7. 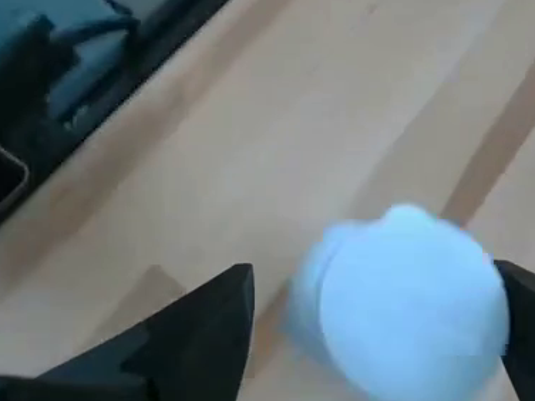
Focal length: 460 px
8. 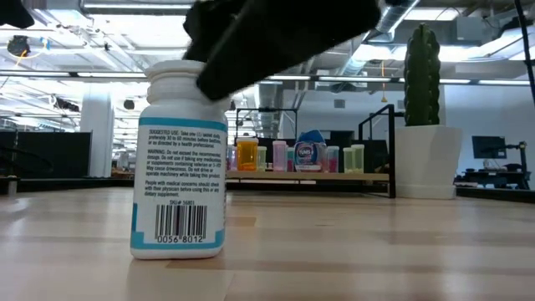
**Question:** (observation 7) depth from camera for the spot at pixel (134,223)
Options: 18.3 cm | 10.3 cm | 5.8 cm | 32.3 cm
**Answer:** 18.3 cm

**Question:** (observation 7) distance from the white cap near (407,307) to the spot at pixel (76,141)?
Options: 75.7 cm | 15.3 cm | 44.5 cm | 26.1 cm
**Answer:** 15.3 cm

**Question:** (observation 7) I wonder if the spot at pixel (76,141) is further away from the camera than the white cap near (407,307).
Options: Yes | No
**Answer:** Yes

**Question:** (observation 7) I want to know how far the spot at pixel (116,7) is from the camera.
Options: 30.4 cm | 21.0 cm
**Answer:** 21.0 cm

